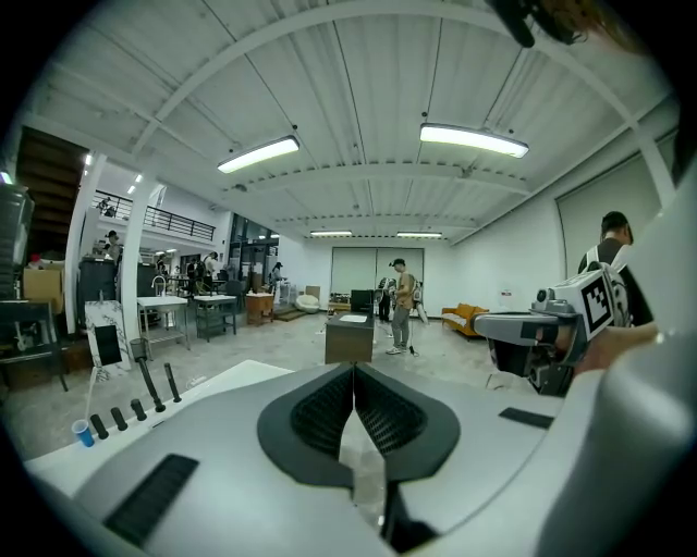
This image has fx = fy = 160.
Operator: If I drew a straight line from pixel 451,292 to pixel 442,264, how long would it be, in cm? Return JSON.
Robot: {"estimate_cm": 102}
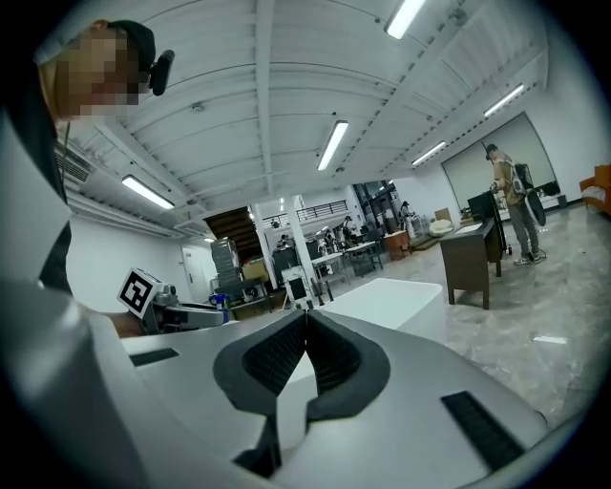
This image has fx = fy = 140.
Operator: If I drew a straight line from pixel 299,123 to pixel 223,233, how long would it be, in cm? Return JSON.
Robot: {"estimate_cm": 376}
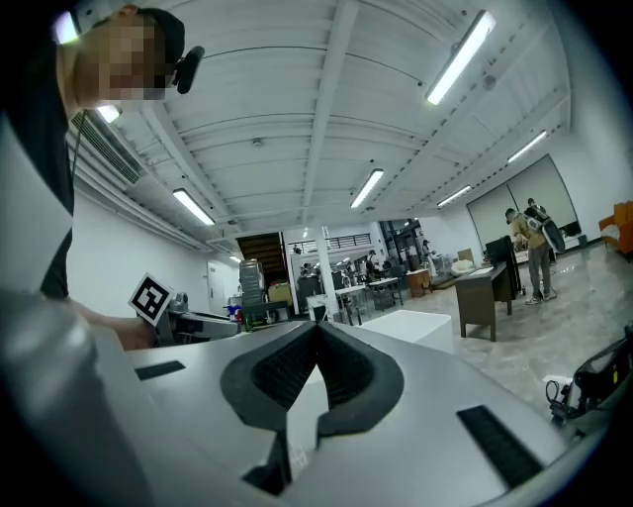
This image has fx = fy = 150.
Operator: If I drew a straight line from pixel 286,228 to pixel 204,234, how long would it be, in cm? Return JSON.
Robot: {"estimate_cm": 238}
